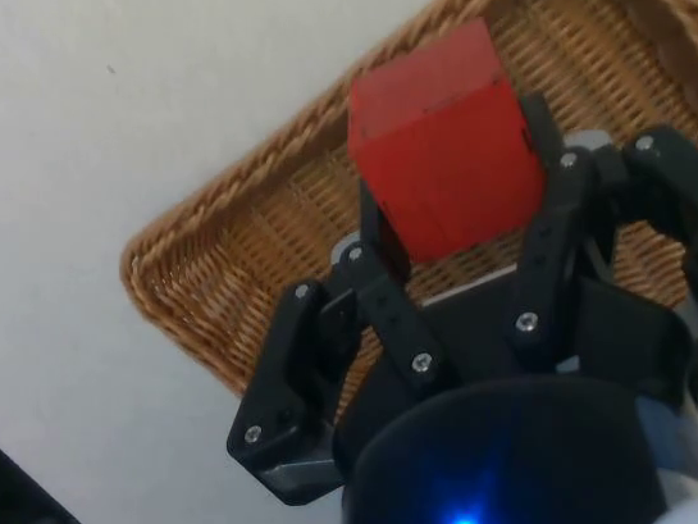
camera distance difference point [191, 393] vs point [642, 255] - 13.8 centimeters.
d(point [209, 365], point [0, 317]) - 19.0 centimeters.
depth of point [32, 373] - 55.1 centimeters.
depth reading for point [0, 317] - 52.7 centimeters.
